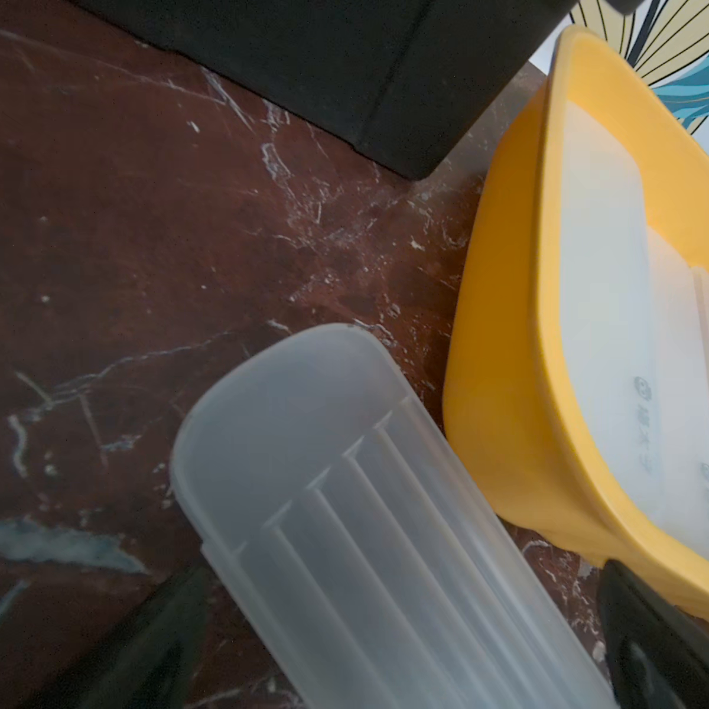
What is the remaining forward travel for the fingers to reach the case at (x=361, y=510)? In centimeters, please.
Roughly 3.3 cm.
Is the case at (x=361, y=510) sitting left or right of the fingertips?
Left, that's it.
